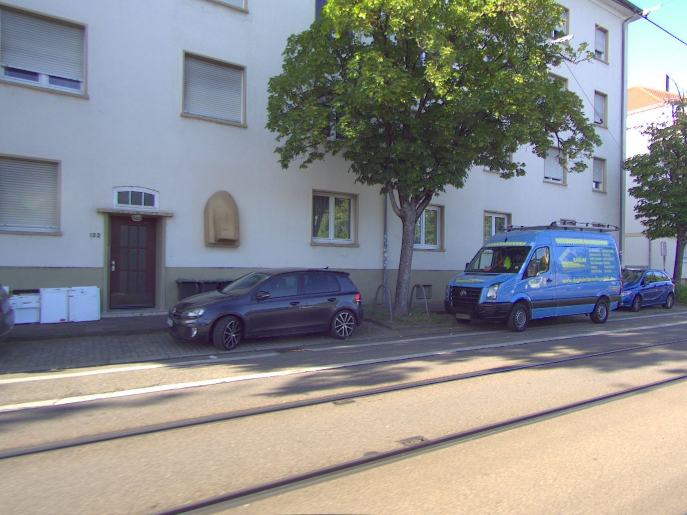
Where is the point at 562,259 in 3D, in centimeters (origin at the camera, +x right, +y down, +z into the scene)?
(594, 6, 1173)

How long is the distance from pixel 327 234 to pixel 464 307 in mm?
4982

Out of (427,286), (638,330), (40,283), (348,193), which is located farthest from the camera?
(427,286)

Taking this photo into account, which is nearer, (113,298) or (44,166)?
(44,166)

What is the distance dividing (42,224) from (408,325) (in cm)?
896

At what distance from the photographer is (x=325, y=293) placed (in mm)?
8951

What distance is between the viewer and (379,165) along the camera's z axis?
11212mm

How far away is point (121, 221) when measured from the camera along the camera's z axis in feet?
35.4

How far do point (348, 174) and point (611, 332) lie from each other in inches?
328

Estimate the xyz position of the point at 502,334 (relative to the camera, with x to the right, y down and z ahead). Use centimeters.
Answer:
(354, 166, 953)

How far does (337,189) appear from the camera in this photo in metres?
13.6

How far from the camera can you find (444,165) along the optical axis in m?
11.0

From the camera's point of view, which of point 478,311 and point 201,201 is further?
point 201,201

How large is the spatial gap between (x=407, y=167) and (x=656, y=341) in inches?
252

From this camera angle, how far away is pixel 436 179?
432 inches

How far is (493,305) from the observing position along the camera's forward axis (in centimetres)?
1029

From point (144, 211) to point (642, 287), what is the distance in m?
17.8

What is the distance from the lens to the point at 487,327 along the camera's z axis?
1103cm

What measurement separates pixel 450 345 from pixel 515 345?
1.20m

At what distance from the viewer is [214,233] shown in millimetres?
11683

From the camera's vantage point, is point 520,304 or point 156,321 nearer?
point 156,321

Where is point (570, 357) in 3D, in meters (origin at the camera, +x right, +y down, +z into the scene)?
(3.78, 1.60, 7.19)

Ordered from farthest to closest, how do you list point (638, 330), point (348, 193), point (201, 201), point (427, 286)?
point (427, 286) > point (348, 193) > point (201, 201) > point (638, 330)
